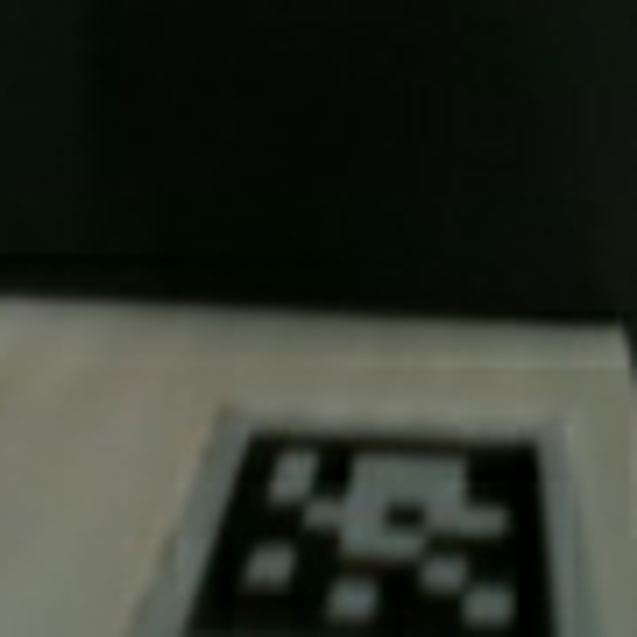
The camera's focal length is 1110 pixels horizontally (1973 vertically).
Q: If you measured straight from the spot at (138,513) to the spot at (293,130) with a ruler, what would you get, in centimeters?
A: 2.8 centimeters
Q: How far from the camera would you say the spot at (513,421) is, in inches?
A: 3.2 inches
